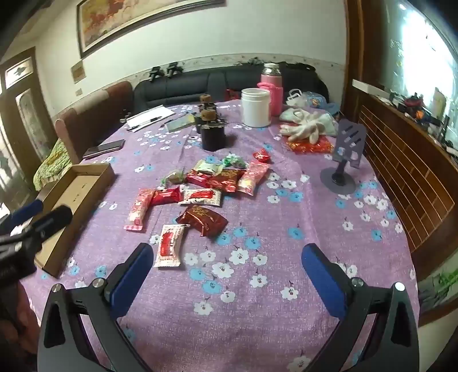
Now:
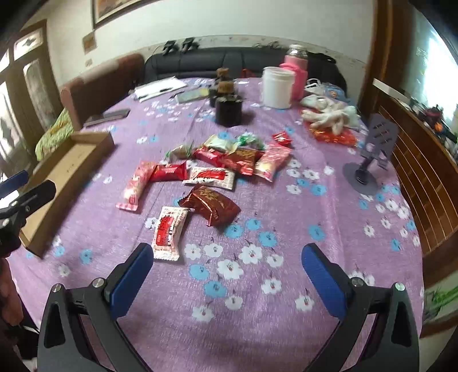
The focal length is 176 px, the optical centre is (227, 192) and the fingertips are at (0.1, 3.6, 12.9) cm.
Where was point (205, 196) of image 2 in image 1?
[197, 213]
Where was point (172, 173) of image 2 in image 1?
[168, 197]
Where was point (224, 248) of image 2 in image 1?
[217, 253]
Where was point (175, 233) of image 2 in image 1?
[176, 245]
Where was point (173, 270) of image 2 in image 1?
[176, 275]
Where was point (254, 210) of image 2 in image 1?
[239, 221]
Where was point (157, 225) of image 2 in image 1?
[160, 240]
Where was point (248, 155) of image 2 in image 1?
[231, 175]
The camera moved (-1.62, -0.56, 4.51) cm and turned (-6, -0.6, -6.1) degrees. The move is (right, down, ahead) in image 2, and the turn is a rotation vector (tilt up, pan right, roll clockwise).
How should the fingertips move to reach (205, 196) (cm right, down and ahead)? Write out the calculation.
Match in image 1: (197, 213)
Lens distortion: small
With the camera's turn undone = (197, 213) rotated by (6, 0.6, 6.1) degrees = (198, 191)
Disparity in x = 198 - 205 = -7 px, too small to triangulate
Depth: about 20.6 cm
Right of the camera = (x - centre x) * depth / focal length = (205 - 227) * 20.6 / 176 = -2.6 cm
Down from the camera = (y - centre y) * depth / focal length = (196 - 192) * 20.6 / 176 = 0.5 cm
Offset = (right, down, depth) - fingertips = (-2.6, 0.5, 20.6) - (0.1, 3.6, 12.9) = (-2.7, -3.1, 7.7) cm
Between the fingers? no
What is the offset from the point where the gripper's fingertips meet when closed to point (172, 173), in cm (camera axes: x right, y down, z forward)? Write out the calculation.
Match in image 1: (168, 197)
Lens distortion: small
With the camera's turn undone = (168, 197) rotated by (6, 0.6, 6.1) degrees = (171, 172)
Disparity in x = 171 - 172 = -1 px, too small to triangulate
Depth: about 25.2 cm
Right of the camera: about -8.3 cm
Down from the camera: about -2.8 cm
Offset = (right, down, depth) - fingertips = (-8.3, -2.8, 25.2) - (0.1, 3.6, 12.9) = (-8.4, -6.4, 12.3) cm
Between the fingers? no
